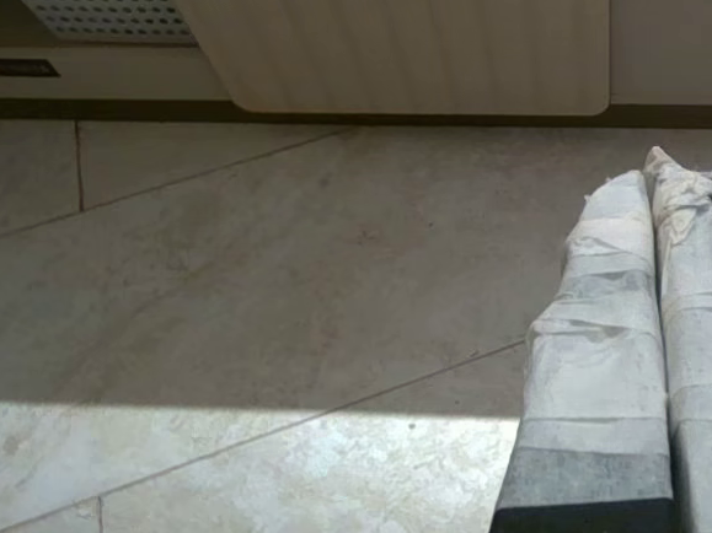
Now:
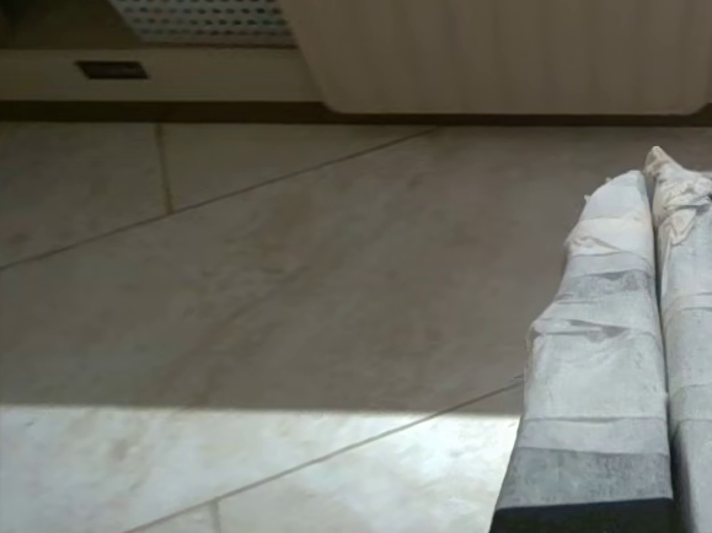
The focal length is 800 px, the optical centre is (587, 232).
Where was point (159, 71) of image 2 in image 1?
[68, 69]
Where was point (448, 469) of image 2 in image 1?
[333, 467]
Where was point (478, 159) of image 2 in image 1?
[389, 158]
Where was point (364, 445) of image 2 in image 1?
[253, 441]
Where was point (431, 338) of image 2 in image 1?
[327, 336]
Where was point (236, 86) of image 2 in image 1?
[148, 85]
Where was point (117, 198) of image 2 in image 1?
[30, 195]
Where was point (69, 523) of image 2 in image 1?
out of view
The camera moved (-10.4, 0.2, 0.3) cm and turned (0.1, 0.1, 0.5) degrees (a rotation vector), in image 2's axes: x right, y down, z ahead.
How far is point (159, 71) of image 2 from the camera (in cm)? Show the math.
In image 1: (68, 69)
Lens distortion: small
Corrected for the turn = (68, 69) rotated by (-0.1, -0.1, -0.5) degrees = (65, 75)
Parallax in x = 65 - 159 = -94 px
Pixels from centre = 65 - 587 = -522 px
Depth = (focal length · move right - pixels from centre · move ahead) / parallax = (800 · (-10.4) - (-522) · 0.3) / (-94) = (-8320 - (-156.6)) / (-94) = -8163.4 / (-94) = 86.8 cm
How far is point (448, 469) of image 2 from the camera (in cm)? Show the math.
In image 1: (333, 467)
Lens distortion: small
Corrected for the turn = (333, 467) rotated by (-0.1, -0.1, -0.5) degrees = (333, 471)
Parallax in x = 333 - 448 = -115 px
Pixels from centre = 333 - 587 = -254 px
Depth = (focal length · move right - pixels from centre · move ahead) / parallax = (800 · (-10.4) - (-254) · 0.3) / (-115) = (-8320 - (-76.2)) / (-115) = -8243.8 / (-115) = 71.7 cm
